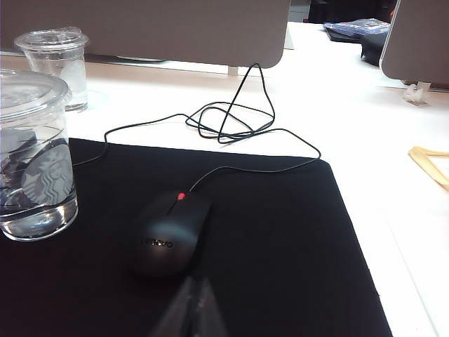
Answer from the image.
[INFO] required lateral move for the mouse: left
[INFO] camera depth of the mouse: 10.3 inches
